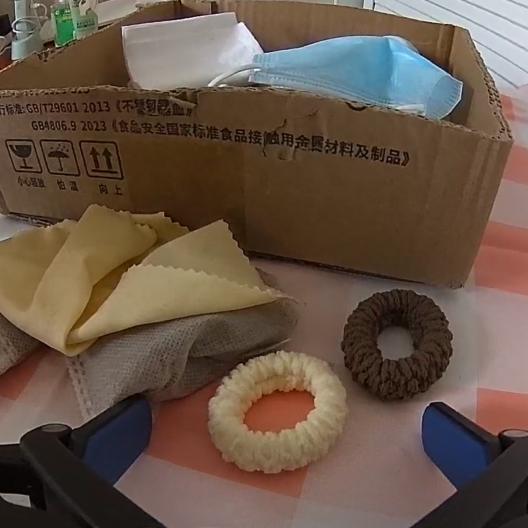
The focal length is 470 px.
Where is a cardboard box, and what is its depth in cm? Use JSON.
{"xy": [309, 178], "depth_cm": 17.5}
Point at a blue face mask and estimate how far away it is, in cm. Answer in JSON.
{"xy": [379, 70], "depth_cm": 27.7}
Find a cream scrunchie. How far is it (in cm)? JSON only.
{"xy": [291, 448], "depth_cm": 14.1}
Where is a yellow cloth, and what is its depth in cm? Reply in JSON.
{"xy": [71, 283], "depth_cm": 15.9}
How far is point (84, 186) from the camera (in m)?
0.203
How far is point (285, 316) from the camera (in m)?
0.174
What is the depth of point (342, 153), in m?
0.164
